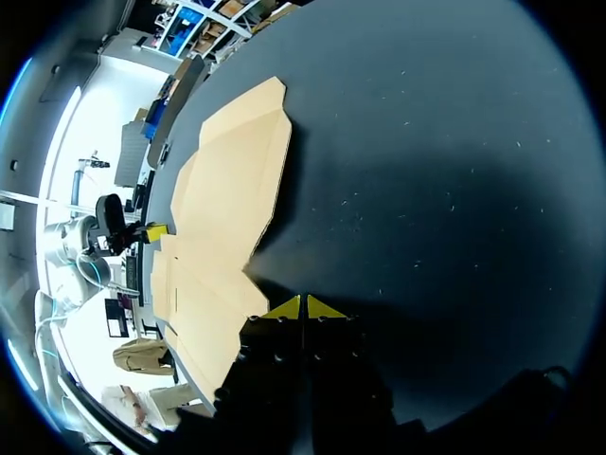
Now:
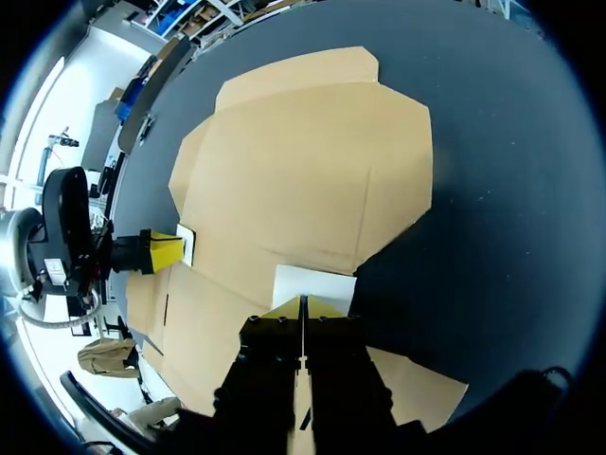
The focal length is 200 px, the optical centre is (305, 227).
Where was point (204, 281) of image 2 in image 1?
[191, 276]
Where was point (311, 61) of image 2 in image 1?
[248, 98]
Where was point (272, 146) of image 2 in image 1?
[220, 179]
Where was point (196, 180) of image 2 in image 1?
[188, 204]
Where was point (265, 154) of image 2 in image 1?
[217, 186]
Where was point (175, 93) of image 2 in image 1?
[183, 122]
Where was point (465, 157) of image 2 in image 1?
[332, 165]
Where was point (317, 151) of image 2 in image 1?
[238, 182]
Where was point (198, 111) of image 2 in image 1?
[193, 144]
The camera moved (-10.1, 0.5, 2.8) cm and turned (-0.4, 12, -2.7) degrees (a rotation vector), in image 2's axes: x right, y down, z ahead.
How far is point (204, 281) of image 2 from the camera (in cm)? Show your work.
Same point in image 1: (191, 276)
Lens distortion: too large to triangulate
Depth by eye ≈ 15.8 cm
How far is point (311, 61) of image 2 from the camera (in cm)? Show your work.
Same point in image 1: (248, 98)
Lens distortion: too large to triangulate
Depth by eye ≈ 14.1 cm
